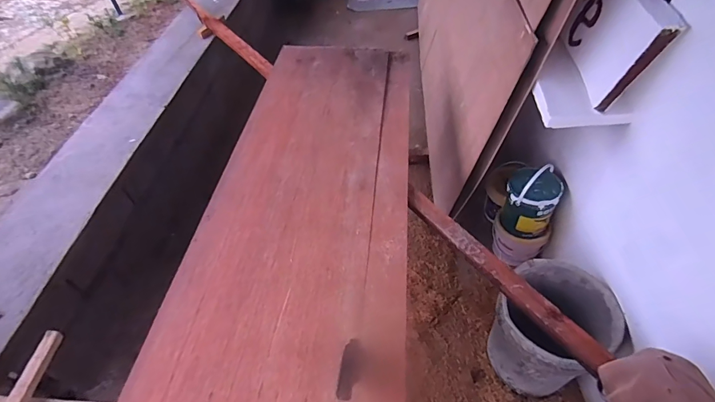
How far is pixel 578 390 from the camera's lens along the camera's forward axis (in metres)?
1.22

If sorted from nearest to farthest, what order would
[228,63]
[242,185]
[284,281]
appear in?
[284,281] → [242,185] → [228,63]

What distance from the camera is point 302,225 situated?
109.9 cm

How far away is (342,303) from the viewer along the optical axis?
93.5cm

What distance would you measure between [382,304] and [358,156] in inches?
21.22

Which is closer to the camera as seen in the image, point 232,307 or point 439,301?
point 232,307

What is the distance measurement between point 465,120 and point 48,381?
1.75 m

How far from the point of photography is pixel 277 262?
1.02 metres

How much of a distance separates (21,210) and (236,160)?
0.80 meters

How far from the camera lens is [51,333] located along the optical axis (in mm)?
936

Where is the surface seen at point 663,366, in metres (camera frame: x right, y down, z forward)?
(0.493, 0.266, 0.617)

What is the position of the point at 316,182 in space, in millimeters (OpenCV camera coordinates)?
(-134, -60, 1208)

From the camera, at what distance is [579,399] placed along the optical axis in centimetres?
120.1

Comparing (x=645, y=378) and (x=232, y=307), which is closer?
(x=645, y=378)

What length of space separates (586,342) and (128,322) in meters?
1.67

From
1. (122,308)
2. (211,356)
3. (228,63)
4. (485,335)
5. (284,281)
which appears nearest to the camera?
(211,356)

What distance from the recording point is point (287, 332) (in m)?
0.89

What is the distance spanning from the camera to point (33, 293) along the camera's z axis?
1128mm

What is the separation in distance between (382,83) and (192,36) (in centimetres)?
121.3

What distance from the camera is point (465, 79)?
1.55m

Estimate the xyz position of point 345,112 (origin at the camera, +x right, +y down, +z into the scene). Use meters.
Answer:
(-0.045, -0.336, 1.420)

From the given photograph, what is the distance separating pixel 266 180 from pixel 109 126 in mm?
909

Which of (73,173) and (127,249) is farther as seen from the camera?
(127,249)
